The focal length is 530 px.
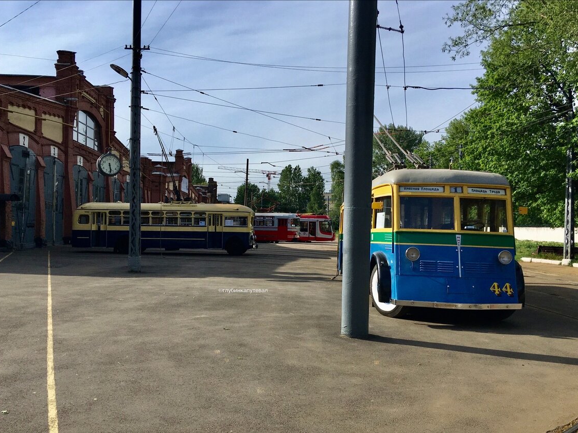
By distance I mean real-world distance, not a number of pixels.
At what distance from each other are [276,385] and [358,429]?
1.32m

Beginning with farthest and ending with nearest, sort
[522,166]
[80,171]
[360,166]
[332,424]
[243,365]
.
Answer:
[80,171] > [522,166] > [360,166] > [243,365] > [332,424]

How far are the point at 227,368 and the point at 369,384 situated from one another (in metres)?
1.65

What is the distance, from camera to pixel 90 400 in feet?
16.6

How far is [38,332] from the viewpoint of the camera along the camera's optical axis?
7.94 metres

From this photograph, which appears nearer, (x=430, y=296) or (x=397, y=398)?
(x=397, y=398)

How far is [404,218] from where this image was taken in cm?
955

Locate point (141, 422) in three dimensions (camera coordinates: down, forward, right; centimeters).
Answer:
(176, 456, -126)

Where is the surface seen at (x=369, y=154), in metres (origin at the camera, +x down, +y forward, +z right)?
(-0.92, 7.91, 1.19)

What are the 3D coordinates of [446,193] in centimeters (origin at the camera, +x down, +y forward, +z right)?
(-42, 962, 285)

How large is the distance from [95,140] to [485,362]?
3945 centimetres

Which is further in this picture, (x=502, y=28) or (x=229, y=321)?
(x=502, y=28)

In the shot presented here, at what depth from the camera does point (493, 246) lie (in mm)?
9335

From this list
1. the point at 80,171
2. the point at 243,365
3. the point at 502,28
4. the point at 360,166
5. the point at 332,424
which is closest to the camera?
the point at 332,424

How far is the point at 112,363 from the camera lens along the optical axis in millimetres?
6340

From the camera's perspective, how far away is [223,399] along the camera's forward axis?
5195 mm

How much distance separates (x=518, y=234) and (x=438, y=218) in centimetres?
5858

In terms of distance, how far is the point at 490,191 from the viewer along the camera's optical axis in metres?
9.76

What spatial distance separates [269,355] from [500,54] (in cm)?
2230

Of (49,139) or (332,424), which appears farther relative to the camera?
(49,139)

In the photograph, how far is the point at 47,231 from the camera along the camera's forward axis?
33860 mm

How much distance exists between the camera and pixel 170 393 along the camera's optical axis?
531 cm

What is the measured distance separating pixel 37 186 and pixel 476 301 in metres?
30.0
